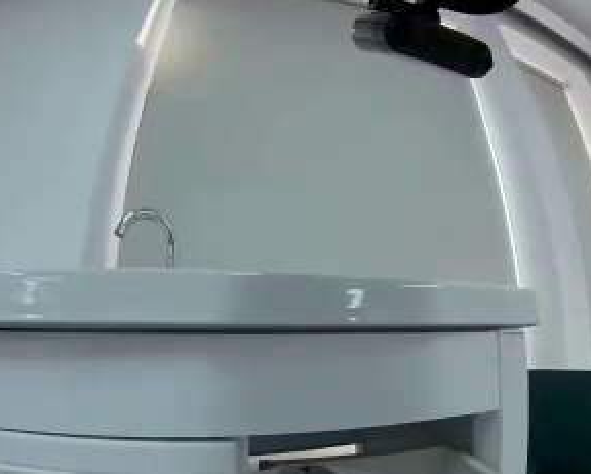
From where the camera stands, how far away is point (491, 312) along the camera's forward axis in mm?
301

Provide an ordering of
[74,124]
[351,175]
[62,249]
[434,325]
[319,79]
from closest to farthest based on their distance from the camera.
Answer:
[434,325] → [62,249] → [74,124] → [351,175] → [319,79]

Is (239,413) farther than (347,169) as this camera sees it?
No

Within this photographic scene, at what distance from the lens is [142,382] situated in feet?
0.74

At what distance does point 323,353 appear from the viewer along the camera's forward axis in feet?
0.86

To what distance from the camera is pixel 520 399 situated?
0.28 metres

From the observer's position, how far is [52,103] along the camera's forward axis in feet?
2.91

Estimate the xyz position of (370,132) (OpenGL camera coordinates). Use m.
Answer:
(0.290, 0.423, -1.237)

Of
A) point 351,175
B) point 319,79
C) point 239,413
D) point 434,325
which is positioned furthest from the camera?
point 319,79

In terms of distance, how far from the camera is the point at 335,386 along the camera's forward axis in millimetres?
253

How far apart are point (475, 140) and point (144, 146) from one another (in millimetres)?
1383

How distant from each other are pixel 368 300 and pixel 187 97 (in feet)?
3.86

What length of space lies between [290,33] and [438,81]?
732 mm

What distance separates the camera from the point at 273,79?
4.143 feet

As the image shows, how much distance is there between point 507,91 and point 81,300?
180.2 centimetres

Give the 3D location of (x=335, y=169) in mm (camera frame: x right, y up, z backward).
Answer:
(142, 247, -1140)

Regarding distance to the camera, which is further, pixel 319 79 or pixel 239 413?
pixel 319 79

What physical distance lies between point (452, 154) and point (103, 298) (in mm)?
1408

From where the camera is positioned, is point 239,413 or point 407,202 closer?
point 239,413

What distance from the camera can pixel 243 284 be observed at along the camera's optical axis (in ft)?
0.84

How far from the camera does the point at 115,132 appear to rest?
927mm

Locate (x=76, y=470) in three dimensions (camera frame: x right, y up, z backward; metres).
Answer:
(-0.196, -0.188, -0.185)

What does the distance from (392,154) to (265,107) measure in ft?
1.69
